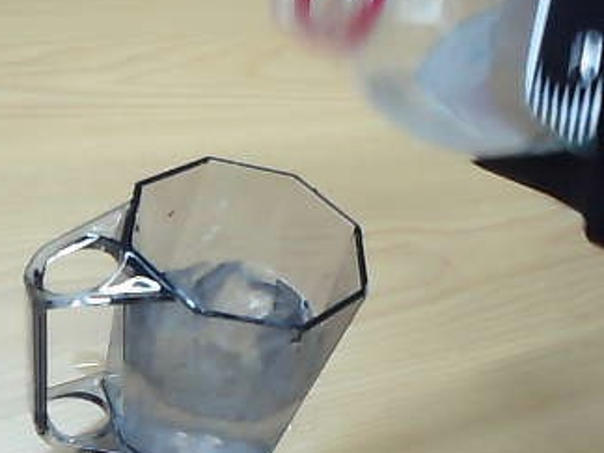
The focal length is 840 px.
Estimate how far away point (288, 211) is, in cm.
31.2
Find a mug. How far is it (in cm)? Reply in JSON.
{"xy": [235, 288], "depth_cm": 32.7}
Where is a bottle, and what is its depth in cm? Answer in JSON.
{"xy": [411, 13], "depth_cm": 26.3}
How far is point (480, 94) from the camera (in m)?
0.262
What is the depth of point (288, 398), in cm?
28.7
